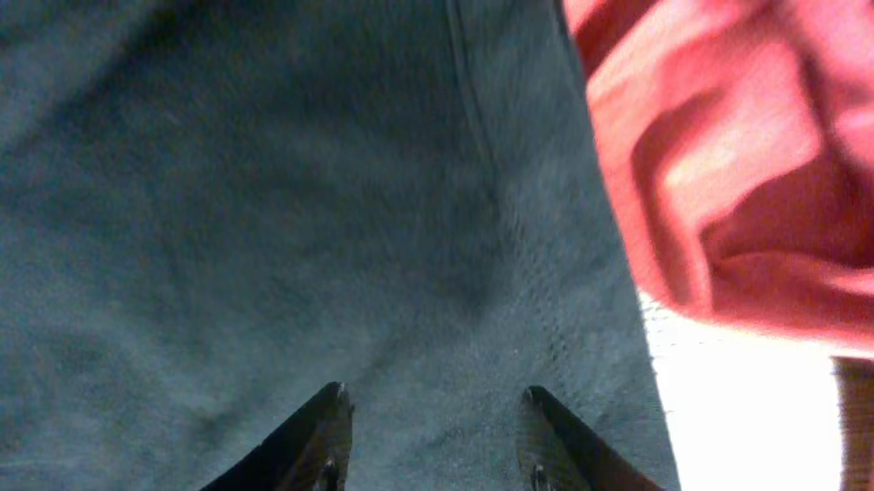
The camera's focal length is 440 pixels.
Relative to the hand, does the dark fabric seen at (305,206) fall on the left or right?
Left, no doubt.
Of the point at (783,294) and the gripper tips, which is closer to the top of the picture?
The point at (783,294) is closer to the top edge than the gripper tips.
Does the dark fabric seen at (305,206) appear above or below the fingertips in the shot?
In the shot, the dark fabric seen at (305,206) is above the fingertips.
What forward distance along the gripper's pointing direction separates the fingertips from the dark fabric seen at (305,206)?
Approx. 0.054 m.
